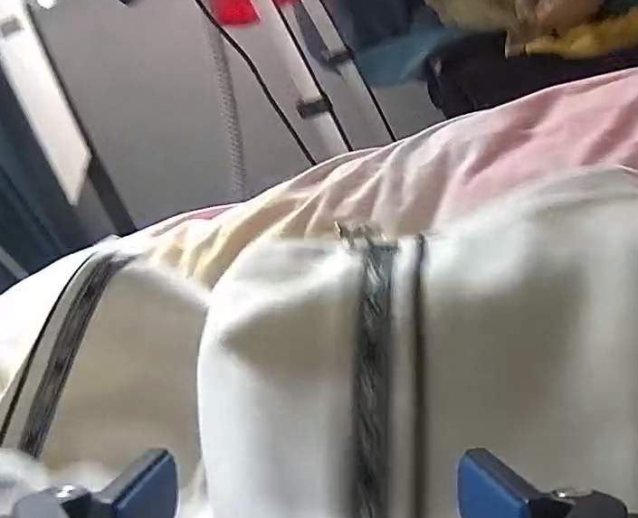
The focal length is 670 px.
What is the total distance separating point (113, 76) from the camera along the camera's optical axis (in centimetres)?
157.5

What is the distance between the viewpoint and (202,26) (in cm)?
148.6

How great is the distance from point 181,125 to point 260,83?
18.05 inches

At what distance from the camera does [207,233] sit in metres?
0.488

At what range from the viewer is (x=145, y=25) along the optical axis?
59.04 inches

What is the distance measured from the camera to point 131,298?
326 millimetres

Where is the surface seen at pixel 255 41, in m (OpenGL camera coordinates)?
(-0.111, 0.385, -1.139)

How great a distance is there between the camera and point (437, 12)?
1.182 metres

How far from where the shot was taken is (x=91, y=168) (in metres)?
1.145

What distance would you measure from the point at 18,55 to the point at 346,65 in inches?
21.39

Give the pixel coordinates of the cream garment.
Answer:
(295,375)

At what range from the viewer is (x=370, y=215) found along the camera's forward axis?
0.435 metres

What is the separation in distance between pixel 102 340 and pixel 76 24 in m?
1.434

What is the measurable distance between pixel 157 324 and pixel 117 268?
0.119 ft

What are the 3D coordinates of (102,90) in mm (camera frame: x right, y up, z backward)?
(-542, 429, -1600)
